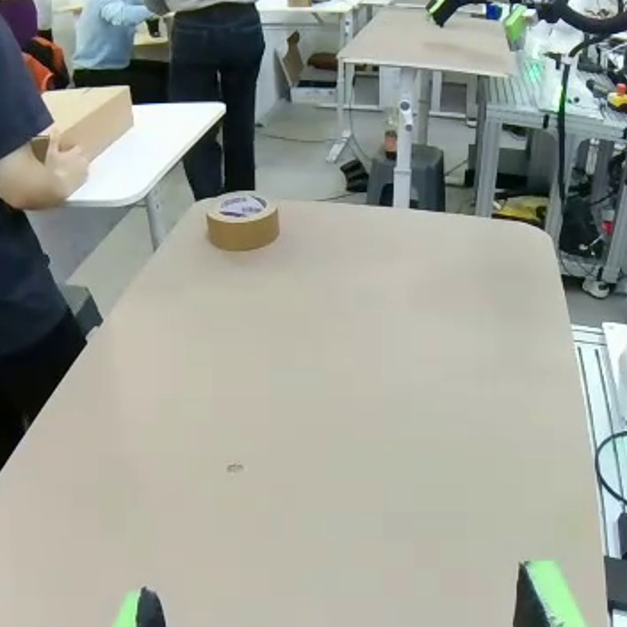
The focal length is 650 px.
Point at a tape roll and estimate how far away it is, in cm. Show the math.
Location: (244, 223)
Endpoints: (207, 221), (278, 221)
Apparent size = 278 - 207 = 71 px
True size ≈ 10.4 cm
Depth = focal length * true size / apparent size = 650 * 10.4 / 71 = 95.2 cm
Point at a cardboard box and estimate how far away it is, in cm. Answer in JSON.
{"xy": [89, 116], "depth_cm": 124.1}
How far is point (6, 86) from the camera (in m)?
0.768
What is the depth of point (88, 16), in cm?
291.0
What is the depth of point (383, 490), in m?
0.595
